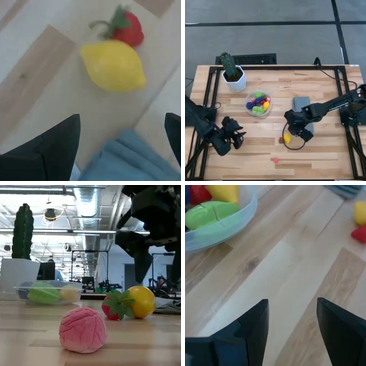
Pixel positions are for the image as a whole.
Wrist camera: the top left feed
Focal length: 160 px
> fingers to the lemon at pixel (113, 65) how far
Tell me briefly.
It's 44 millimeters.
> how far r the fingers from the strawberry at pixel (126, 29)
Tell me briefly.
78 millimeters in a straight line.
